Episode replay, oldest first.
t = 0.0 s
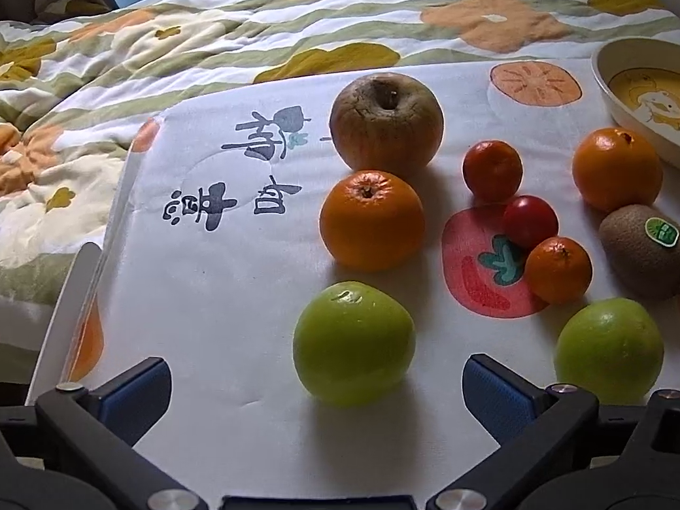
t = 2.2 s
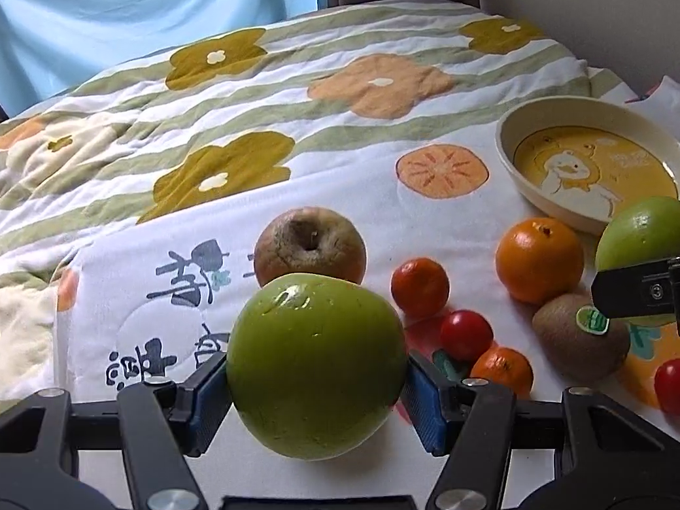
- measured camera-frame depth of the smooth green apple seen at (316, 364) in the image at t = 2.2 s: 12.0 cm.
